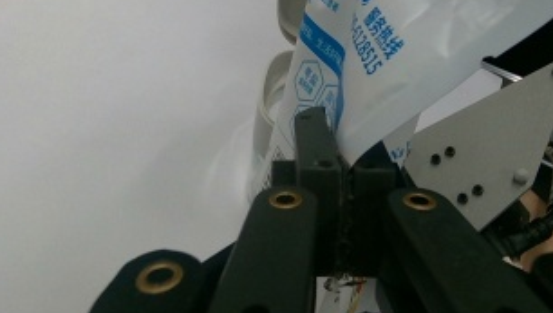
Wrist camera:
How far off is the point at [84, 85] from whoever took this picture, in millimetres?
The camera is 357 millimetres from the point at [84, 85].

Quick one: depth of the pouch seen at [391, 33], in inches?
About 3.8 inches.

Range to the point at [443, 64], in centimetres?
8.5 centimetres or so.

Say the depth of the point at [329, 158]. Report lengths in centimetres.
9.1 centimetres.

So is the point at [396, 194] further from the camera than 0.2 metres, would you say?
No.

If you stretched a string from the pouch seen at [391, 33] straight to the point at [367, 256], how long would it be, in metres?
I get 0.054 metres.

